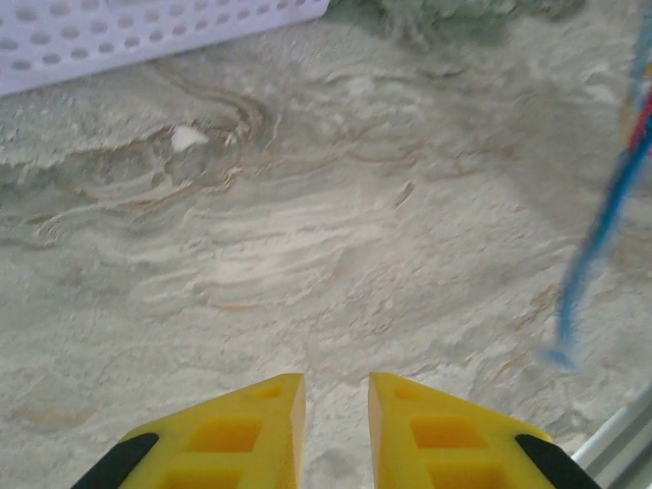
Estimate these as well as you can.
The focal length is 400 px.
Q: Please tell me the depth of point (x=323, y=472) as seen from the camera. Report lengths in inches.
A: Roughly 8.3 inches.
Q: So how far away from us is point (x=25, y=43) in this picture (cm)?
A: Maybe 20.7 centimetres.
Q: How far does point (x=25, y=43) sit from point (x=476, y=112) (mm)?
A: Around 297 millimetres.
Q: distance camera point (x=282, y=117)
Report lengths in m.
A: Close to 0.274 metres.
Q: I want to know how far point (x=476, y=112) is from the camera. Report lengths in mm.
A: About 318 millimetres from the camera.
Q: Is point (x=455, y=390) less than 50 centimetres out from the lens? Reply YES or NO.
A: YES
